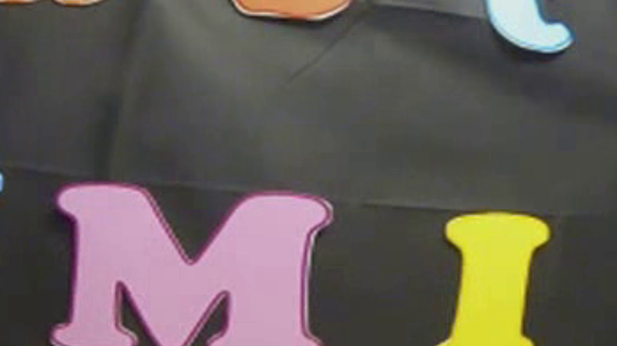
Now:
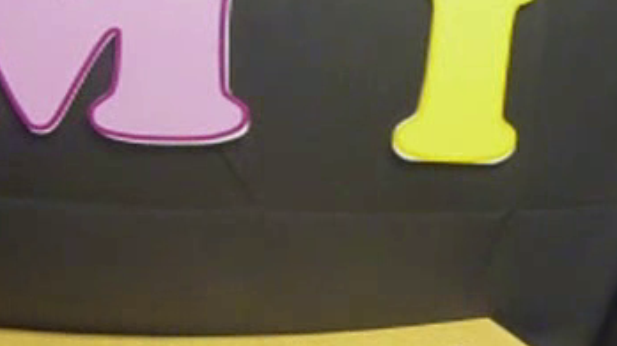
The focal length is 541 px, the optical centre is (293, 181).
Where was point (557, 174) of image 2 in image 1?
out of view
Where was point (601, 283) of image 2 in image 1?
out of view
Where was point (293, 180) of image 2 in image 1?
out of view
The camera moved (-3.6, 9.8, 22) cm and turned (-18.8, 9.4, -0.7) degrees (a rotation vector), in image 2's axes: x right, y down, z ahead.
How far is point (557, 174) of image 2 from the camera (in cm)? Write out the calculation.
Same point in image 1: out of view, so can't triangulate
Estimated depth ≈ 67.7 cm
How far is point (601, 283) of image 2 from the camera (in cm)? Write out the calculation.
Same point in image 1: out of view, so can't triangulate
Estimated depth ≈ 76.2 cm
